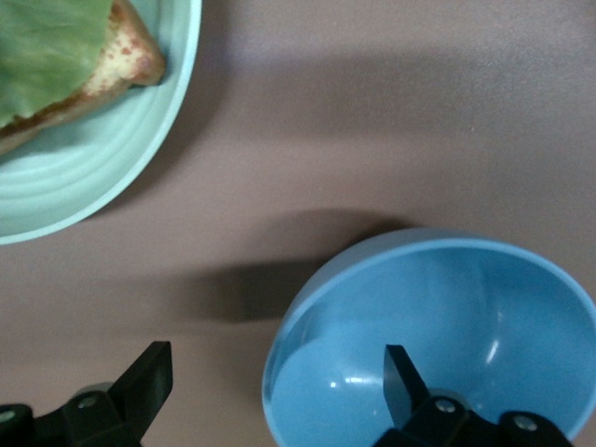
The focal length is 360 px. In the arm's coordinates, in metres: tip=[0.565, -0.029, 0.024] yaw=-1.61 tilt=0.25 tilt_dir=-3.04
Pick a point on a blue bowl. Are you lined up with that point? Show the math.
Blue bowl: at (495, 326)
Going straight down, the gripper lands at: (278, 363)
Gap right in the picture ≈ 0.108 m
Gap up in the picture ≈ 0.006 m
Picture right, in the arm's axes = (cos(yaw), sin(yaw)) = (cos(-1.61), sin(-1.61)) = (-0.039, -0.999)
Picture up, in the arm's axes = (-sin(yaw), cos(yaw)) = (0.999, -0.039)
Move = gap right × picture right + gap up × picture up = 0.108 × (-0.039, -0.999) + 0.006 × (0.999, -0.039) = (0.002, -0.108) m
Goal = tip + move = (0.565, -0.029) + (0.002, -0.108) = (0.567, -0.137) m
Distance to move = √(0.002² + (-0.108)²) = 0.108 m
Lined up (within 0.02 m)? 0.108 ≥ 0.02, so no
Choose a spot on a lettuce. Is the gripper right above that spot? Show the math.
Lettuce: at (52, 39)
Going straight down, the gripper lands at: (278, 363)
Gap right in the picture ≈ -0.068 m
Gap up in the picture ≈ 0.133 m
Picture right, in the arm's axes = (cos(yaw), sin(yaw)) = (cos(-1.61), sin(-1.61)) = (-0.039, -0.999)
Picture up, in the arm's axes = (-sin(yaw), cos(yaw)) = (0.999, -0.039)
Move = gap right × picture right + gap up × picture up = -0.068 × (-0.039, -0.999) + 0.133 × (0.999, -0.039) = (0.136, 0.063) m
Goal = tip + move = (0.565, -0.029) + (0.136, 0.063) = (0.701, 0.034) m
Distance to move = √(0.136² + 0.063²) = 0.150 m
Lined up (within 0.02 m)? 0.150 ≥ 0.02, so no
